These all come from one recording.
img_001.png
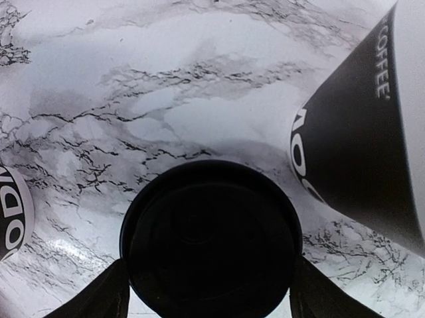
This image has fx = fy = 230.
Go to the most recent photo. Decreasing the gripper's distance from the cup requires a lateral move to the left.
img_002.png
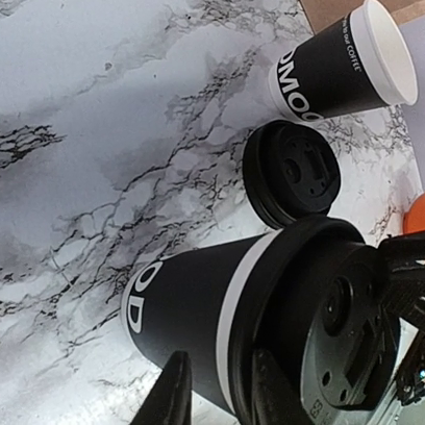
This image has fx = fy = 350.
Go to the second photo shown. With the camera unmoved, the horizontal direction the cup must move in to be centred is left.
